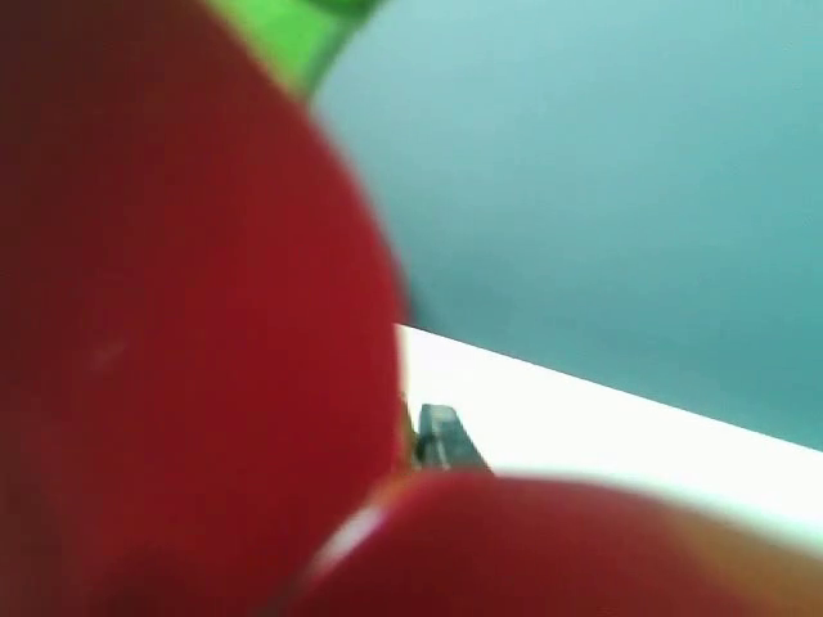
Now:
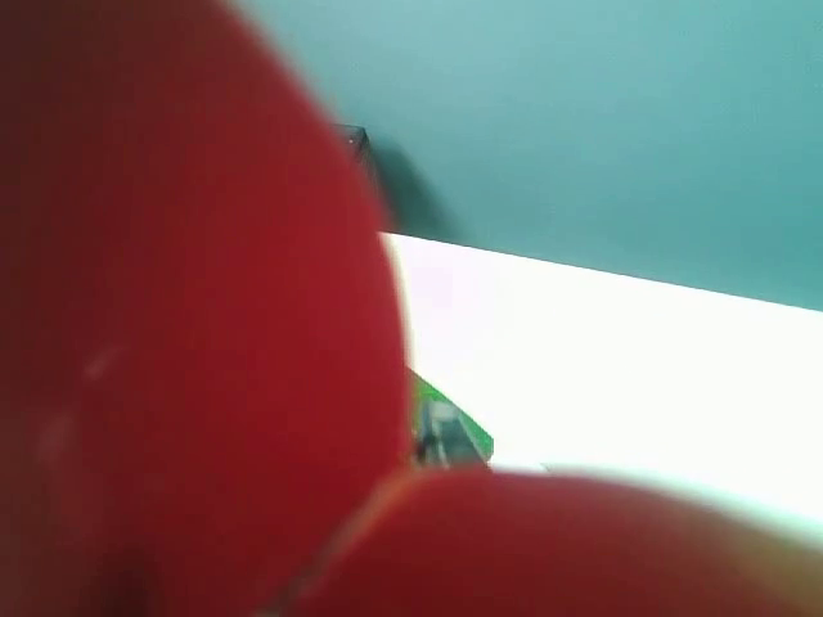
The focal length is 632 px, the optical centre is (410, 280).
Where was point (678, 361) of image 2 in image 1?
[606, 474]
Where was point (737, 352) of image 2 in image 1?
[668, 471]
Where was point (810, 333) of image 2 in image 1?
[744, 459]
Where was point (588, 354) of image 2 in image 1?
[515, 455]
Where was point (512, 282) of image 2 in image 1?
[447, 369]
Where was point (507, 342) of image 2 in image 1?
hidden
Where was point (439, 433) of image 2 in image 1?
on the gripper
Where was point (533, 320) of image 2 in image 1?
[463, 412]
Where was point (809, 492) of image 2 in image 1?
out of view
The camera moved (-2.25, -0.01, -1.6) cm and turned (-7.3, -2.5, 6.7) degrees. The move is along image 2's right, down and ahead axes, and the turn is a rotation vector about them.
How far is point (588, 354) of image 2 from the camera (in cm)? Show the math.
In image 1: (515, 455)
Lens distortion: small
Without the rotation = (515, 455) rotated by (7.3, 2.5, -6.7) degrees = (555, 357)
Parallax in x = 555 - 588 = -33 px
Pixels from centre = 555 - 410 = 145 px
Depth = (focal length * move right - pixels from centre * move ahead) / parallax = (632 * (-2.25) - 145 * (-1.6)) / (-33) = (-1422 - (-232)) / (-33) = -1190 / (-33) = 36.1 cm
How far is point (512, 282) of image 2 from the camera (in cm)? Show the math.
In image 1: (447, 369)
Lens distortion: small
Without the rotation = (447, 369) rotated by (7.3, 2.5, -6.7) degrees = (480, 282)
Parallax in x = 480 - 512 = -32 px
Pixels from centre = 480 - 410 = 70 px
Depth = (focal length * move right - pixels from centre * move ahead) / parallax = (632 * (-2.25) - 70 * (-1.6)) / (-32) = (-1422 - (-112)) / (-32) = -1310 / (-32) = 40.9 cm
